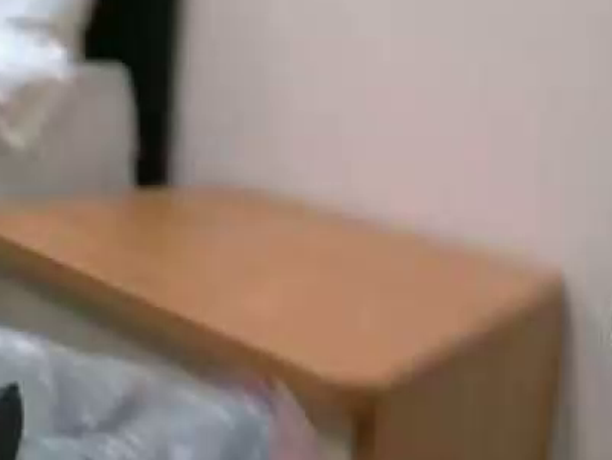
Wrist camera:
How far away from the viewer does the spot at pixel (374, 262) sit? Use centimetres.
About 62 cm.
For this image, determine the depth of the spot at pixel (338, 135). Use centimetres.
I'd say 78 cm.
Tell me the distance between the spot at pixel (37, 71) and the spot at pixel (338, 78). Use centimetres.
Just about 30 cm.
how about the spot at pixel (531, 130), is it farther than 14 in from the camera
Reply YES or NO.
YES
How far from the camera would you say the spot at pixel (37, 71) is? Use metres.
Depth: 0.72 m.
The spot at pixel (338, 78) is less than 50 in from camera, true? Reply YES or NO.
YES
